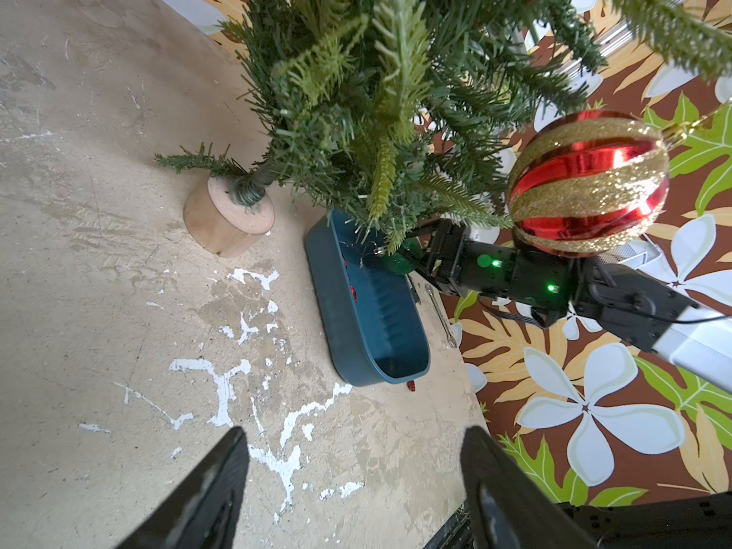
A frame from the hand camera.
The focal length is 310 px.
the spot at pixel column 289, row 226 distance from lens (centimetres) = 42.8
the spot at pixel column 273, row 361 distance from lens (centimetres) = 31.6
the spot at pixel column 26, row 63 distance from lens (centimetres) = 24.3
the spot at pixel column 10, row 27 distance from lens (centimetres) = 24.4
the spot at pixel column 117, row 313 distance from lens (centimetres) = 22.3
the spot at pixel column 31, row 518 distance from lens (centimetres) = 15.7
